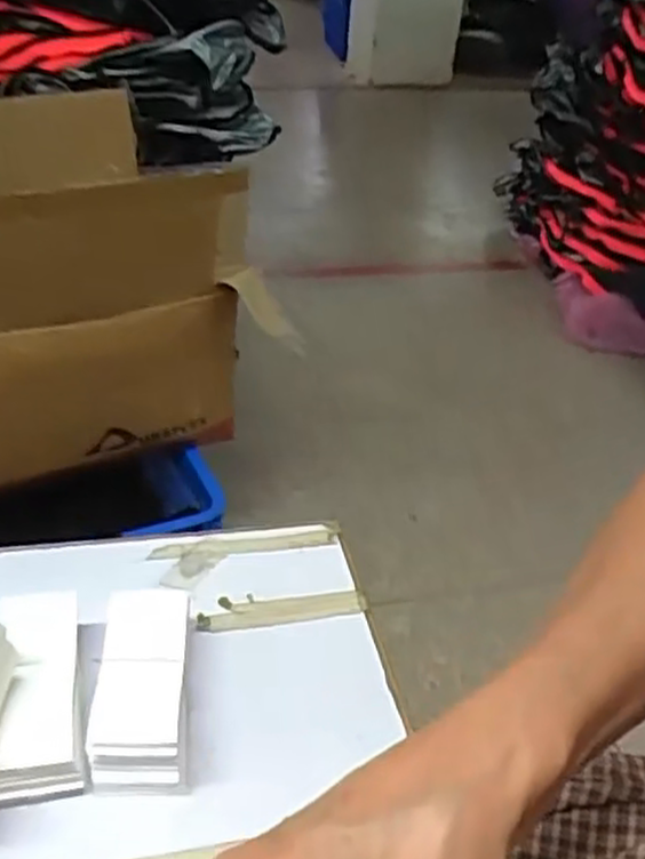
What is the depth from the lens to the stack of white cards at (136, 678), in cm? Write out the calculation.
Edges: (140, 589), (136, 791)
True size parallel to the image plane ≈ 7.8 cm
Size in pixels = √((140 - 136)² + (791 - 589)²) = 202 px
Focal length ≈ 860 px
Depth = focal length × true size / size in pixels = 860 × 7.8 / 202 = 33.2 cm
